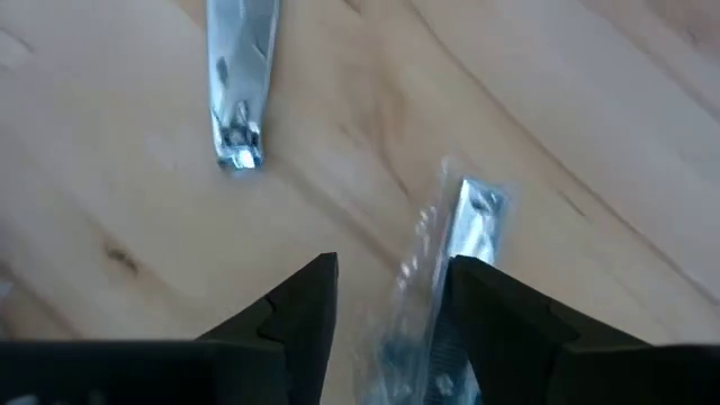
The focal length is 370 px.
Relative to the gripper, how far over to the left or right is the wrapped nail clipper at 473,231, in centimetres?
Roughly 2.7 centimetres right for the wrapped nail clipper at 473,231.

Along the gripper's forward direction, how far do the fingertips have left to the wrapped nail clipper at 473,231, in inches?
The wrapped nail clipper at 473,231 is 0.6 inches ahead.

